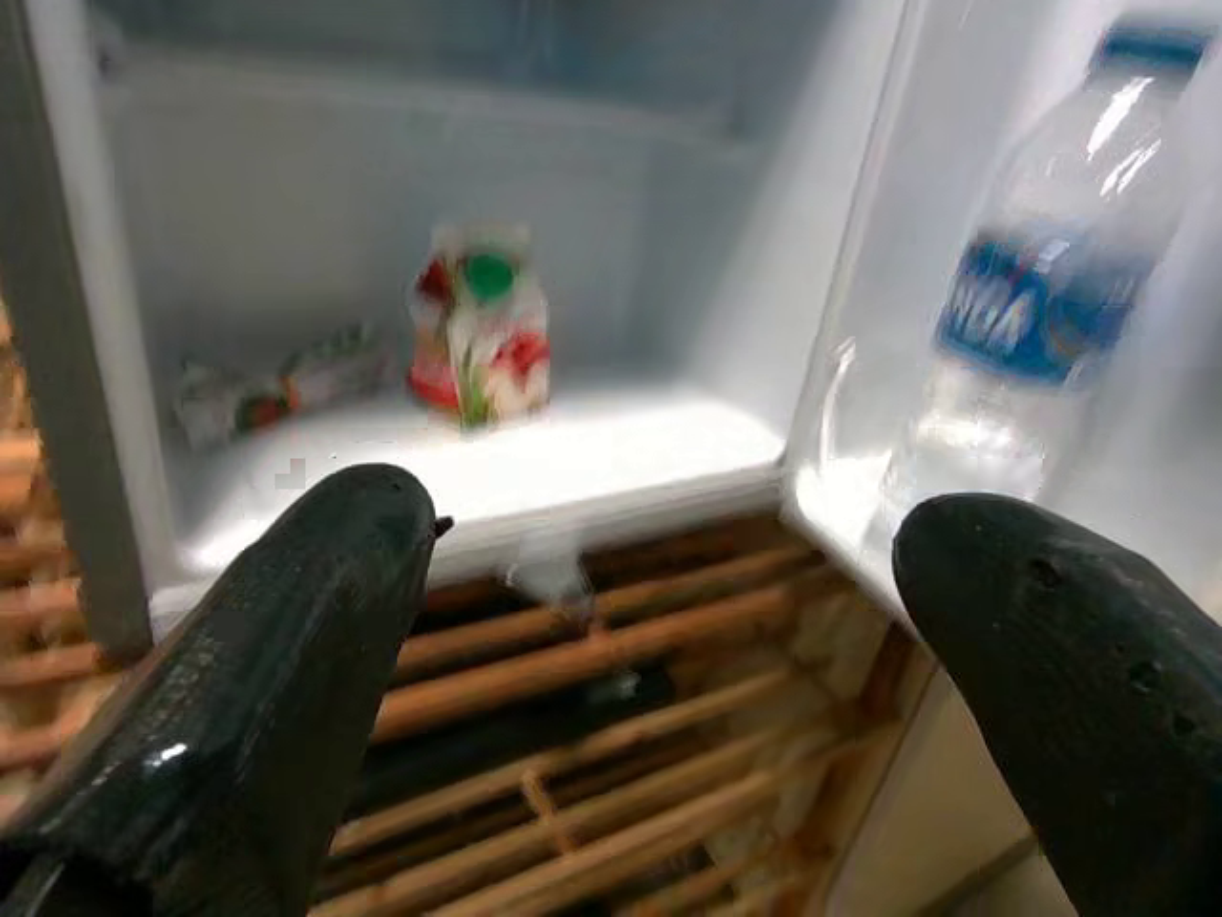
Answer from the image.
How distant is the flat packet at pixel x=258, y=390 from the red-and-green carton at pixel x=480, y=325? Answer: ~12.9cm
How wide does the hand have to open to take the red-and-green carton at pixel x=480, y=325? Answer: ~7.9cm
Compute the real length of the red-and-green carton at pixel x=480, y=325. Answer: ~11.6cm
